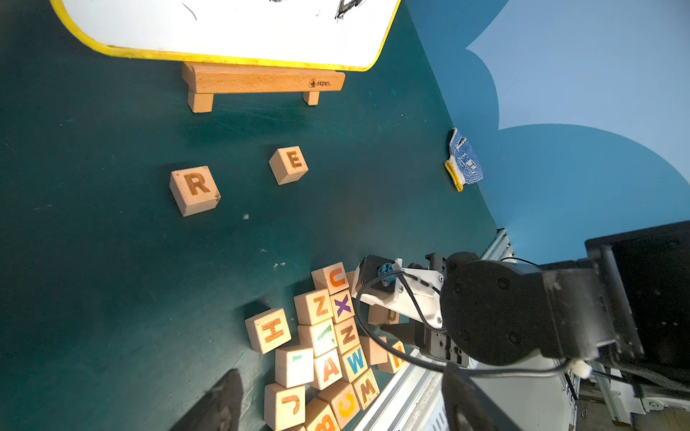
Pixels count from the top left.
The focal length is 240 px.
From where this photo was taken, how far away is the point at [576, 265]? approx. 15.2 cm
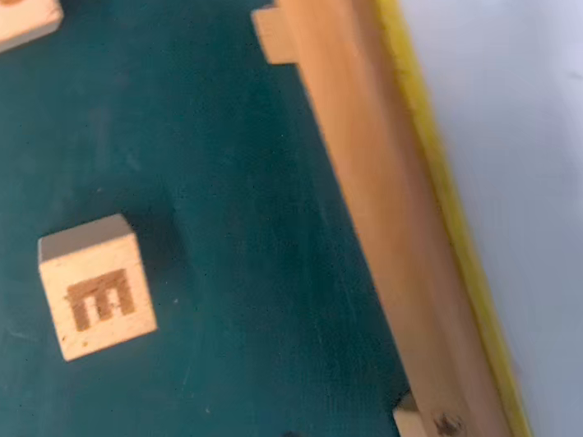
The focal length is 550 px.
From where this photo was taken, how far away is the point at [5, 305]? approx. 17.0 cm
